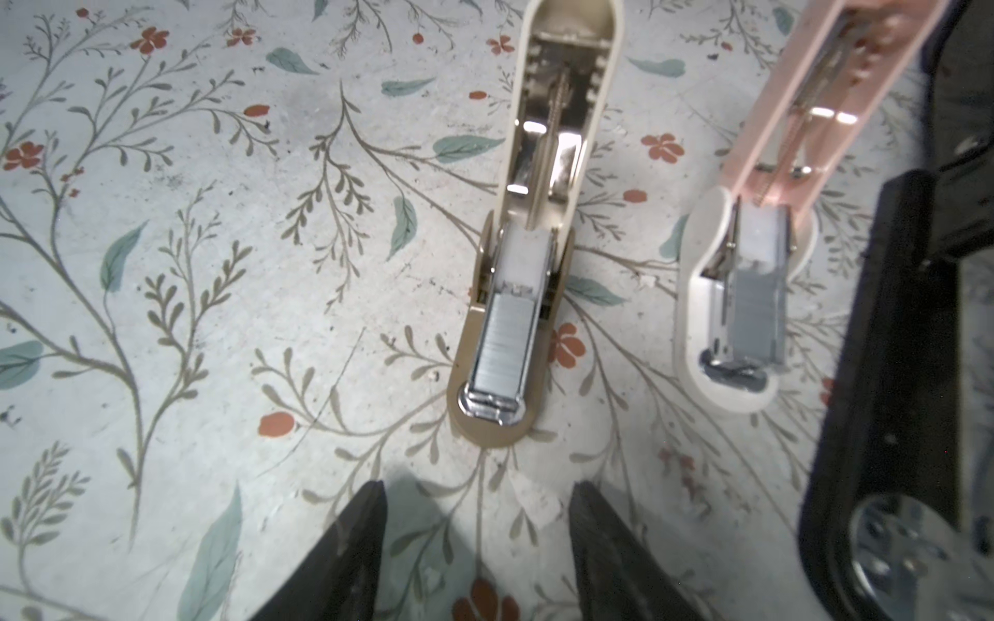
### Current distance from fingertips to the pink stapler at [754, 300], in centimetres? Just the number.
9.7

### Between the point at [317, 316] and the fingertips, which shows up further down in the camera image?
the fingertips

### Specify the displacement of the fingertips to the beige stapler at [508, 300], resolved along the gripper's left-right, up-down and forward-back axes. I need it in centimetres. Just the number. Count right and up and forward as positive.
1.0, 4.2, 2.9

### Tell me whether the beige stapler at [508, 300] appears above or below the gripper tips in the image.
above

